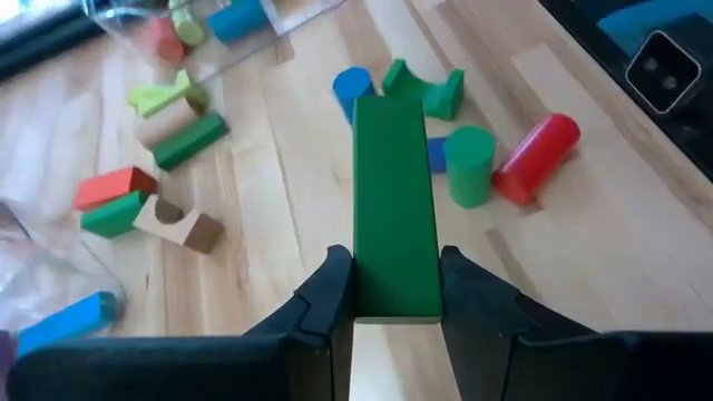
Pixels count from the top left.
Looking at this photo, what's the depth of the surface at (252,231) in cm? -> 30.1 centimetres.
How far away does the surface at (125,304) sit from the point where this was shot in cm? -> 30.1 centimetres.
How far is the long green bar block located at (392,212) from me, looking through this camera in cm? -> 10.5 centimetres.
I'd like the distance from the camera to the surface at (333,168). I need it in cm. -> 30.7 centimetres.
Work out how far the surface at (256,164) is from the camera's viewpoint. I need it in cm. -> 33.0 centimetres.
